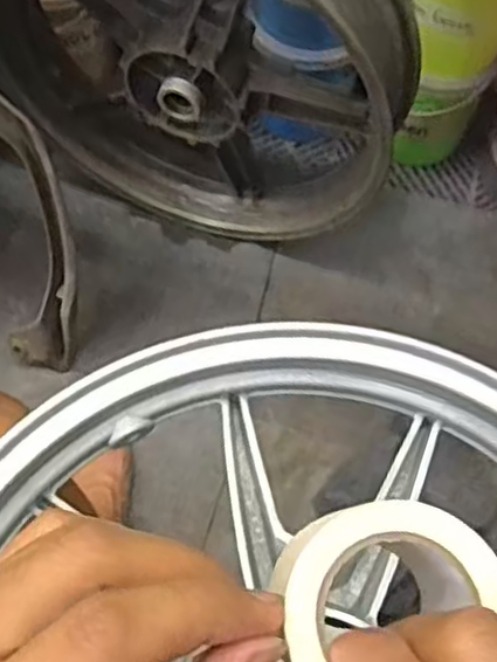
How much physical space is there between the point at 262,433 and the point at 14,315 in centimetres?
33.8

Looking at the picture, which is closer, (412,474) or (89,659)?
(89,659)

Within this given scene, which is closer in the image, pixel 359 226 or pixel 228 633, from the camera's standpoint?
pixel 228 633

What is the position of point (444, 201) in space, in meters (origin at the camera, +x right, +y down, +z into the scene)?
(0.267, -0.174, 1.092)

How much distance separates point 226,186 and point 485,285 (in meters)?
0.358

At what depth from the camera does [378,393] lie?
1.293ft

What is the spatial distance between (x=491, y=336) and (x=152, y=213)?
0.462 metres

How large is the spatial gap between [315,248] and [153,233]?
0.211 metres

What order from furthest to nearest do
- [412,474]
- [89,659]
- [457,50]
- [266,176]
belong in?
[266,176] → [457,50] → [412,474] → [89,659]

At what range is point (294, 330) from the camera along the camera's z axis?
38.5 cm

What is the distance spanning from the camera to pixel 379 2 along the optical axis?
0.761 m

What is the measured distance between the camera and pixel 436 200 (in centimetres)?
109.1

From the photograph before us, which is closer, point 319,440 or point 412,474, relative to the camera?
point 412,474

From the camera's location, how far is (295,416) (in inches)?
36.92

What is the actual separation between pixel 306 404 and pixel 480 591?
29.01 inches

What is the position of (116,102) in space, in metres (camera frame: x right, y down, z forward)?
(-0.159, -0.274, 0.978)

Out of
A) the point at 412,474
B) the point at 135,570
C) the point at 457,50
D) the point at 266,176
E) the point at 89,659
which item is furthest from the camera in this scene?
the point at 266,176

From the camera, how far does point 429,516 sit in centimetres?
20.5

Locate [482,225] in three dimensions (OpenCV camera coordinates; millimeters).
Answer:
(315, -141, 1079)

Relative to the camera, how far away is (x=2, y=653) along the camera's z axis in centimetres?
17.7

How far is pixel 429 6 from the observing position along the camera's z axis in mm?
879

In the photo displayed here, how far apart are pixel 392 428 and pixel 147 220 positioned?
0.415 metres

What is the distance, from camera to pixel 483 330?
1.002 meters
